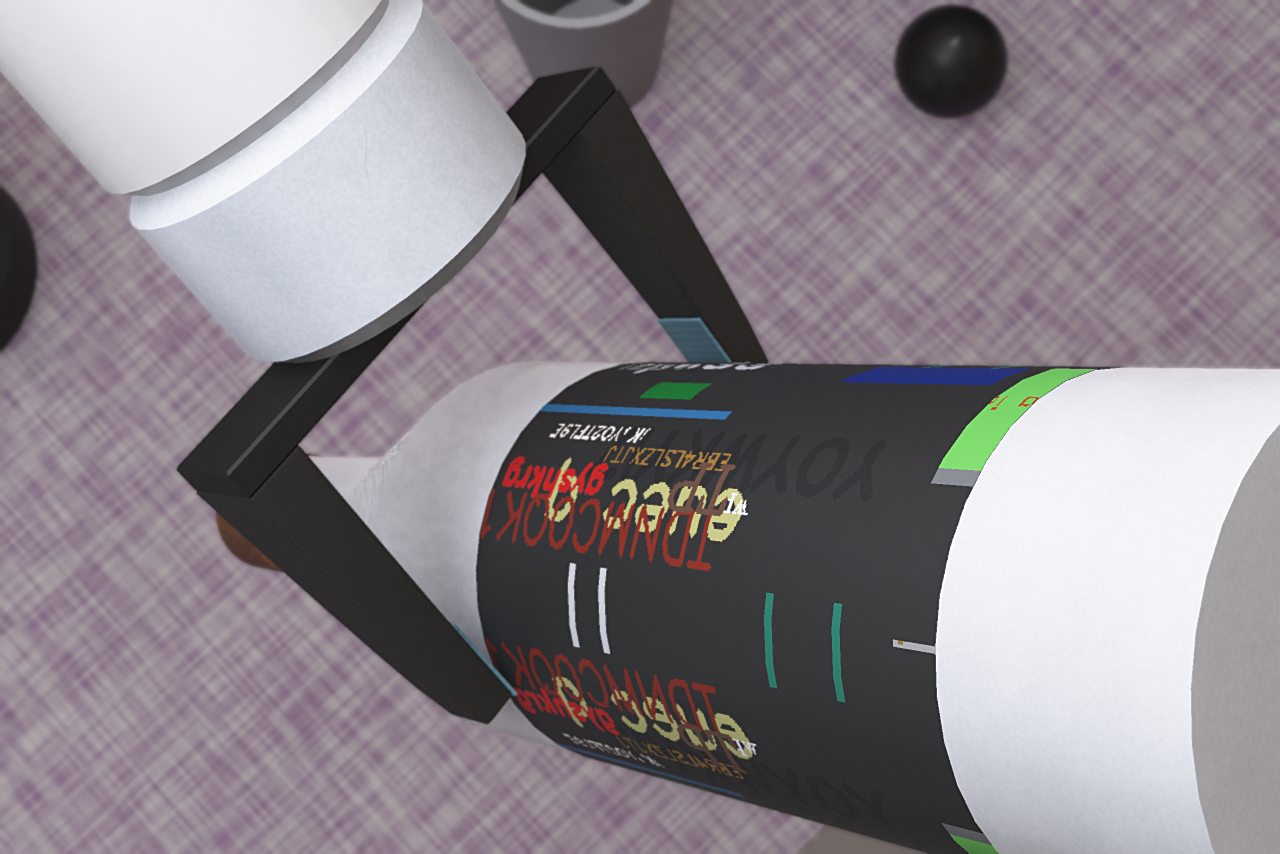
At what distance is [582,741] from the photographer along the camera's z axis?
339 mm

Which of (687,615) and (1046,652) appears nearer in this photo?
(1046,652)

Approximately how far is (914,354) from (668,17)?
0.145 metres

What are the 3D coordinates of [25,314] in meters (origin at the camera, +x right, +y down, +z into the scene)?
(-0.218, -0.040, 0.679)

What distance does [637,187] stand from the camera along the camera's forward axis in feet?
1.145

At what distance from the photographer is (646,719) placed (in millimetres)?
312

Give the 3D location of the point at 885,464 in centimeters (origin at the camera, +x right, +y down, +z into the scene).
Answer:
(3.5, 0.5, 27.2)

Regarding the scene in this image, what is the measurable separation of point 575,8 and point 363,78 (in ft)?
1.382

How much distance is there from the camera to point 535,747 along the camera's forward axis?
0.647 metres

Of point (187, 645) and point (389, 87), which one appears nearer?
point (389, 87)

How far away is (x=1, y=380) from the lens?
680 mm

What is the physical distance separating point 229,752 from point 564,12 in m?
0.289

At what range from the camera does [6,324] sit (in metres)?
0.669

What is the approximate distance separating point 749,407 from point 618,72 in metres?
0.359

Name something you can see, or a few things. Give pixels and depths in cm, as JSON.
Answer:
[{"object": "ball", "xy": [950, 61], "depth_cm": 65.4}]

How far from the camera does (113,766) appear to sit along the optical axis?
2.132 feet

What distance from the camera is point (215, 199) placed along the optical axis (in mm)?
290

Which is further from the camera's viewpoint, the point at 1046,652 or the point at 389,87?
the point at 389,87
